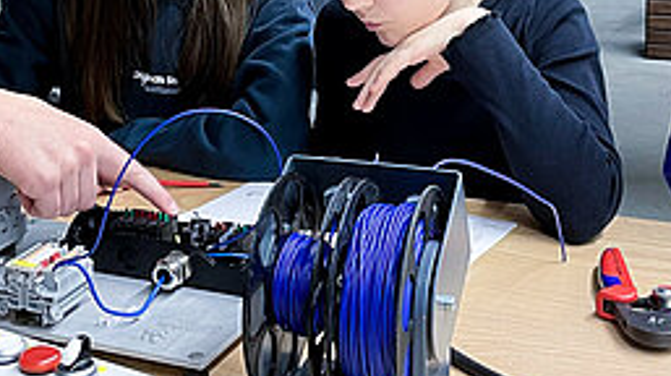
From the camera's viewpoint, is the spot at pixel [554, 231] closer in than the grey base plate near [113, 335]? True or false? False.
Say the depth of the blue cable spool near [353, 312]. Approximately 110 centimetres.
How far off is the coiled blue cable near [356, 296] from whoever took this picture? Approximately 110 centimetres.
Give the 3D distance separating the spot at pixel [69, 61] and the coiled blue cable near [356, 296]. Approximately 99 centimetres.
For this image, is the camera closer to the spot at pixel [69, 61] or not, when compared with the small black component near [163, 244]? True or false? False.
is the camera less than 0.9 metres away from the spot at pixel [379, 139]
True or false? False.
